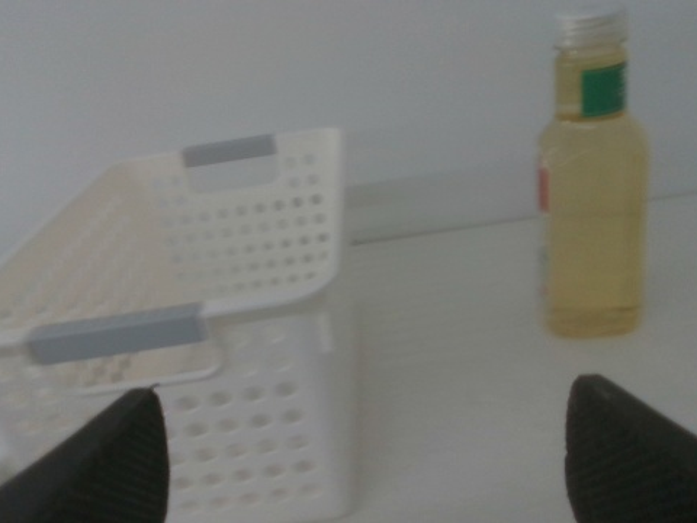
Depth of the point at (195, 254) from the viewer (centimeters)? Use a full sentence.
Judging by eye, the point at (195, 254) is 53.0 cm from the camera.
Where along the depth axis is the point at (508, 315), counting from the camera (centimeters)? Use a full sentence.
The range from the camera to the point at (508, 315) is 48.5 cm.
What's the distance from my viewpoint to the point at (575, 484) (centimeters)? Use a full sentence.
The point at (575, 484) appears at a camera distance of 11.6 cm.
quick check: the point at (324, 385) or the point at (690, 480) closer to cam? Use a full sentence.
From the camera's viewpoint, the closer of the point at (324, 385) and the point at (690, 480) is the point at (690, 480).
